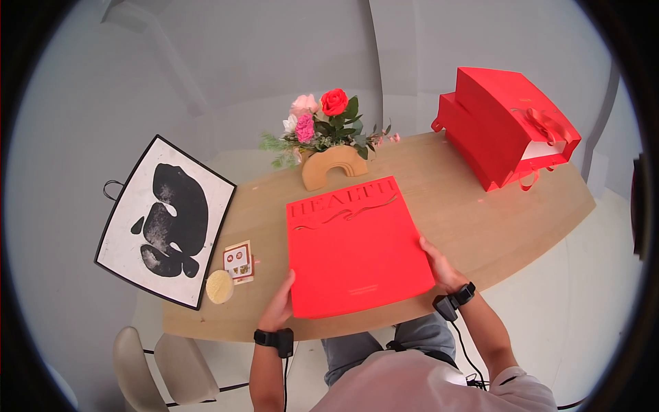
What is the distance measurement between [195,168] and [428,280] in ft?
2.58

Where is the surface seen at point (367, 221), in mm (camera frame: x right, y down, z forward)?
(90, 31, 467)

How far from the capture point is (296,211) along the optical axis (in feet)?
1.74

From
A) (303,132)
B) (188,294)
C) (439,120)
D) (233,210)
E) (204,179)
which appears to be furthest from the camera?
(233,210)

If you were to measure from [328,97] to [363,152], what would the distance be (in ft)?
0.73

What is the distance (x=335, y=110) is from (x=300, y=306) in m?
0.40

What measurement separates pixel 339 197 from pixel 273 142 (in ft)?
0.76

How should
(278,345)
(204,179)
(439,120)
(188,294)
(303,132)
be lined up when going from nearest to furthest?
(278,345)
(303,132)
(188,294)
(439,120)
(204,179)

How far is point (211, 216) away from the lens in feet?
2.19

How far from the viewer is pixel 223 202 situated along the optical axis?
715 millimetres

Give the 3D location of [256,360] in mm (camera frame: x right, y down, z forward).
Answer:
(-154, 336, 355)

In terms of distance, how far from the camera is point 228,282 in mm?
576

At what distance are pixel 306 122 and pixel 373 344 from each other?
27.11 inches

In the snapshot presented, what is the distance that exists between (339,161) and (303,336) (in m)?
0.49

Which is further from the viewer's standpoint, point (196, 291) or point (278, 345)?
point (196, 291)

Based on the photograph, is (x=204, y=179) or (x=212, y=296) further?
(x=204, y=179)

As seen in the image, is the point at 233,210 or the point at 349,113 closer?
the point at 349,113

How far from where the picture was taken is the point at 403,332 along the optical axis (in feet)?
1.90

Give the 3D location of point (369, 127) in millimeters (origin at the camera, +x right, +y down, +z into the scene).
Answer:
(295, -558, 1377)

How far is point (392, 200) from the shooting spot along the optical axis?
1.584 ft

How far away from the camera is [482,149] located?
1.473 feet

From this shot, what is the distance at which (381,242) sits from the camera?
16.95 inches

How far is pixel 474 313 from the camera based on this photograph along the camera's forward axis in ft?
1.04
